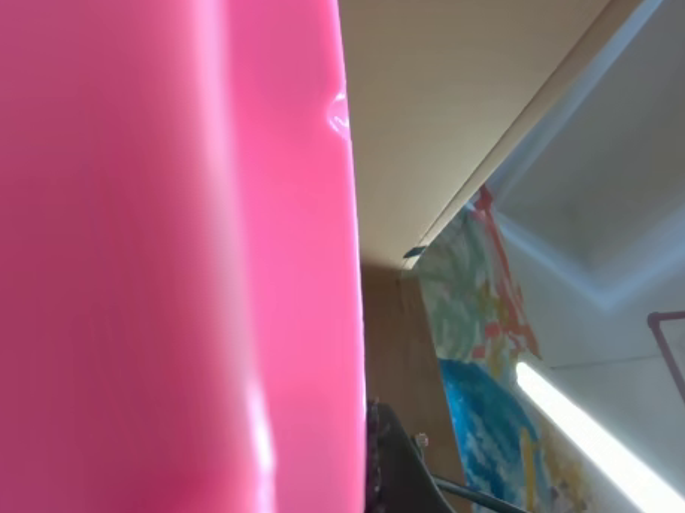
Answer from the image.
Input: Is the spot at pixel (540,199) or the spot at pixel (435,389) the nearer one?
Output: The spot at pixel (435,389) is nearer the lens.
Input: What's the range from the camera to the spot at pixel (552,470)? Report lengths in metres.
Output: Depth: 3.08 m.
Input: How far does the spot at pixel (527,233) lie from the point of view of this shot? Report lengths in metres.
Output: Somewhere near 3.36 m.
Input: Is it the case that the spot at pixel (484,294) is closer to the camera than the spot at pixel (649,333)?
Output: no
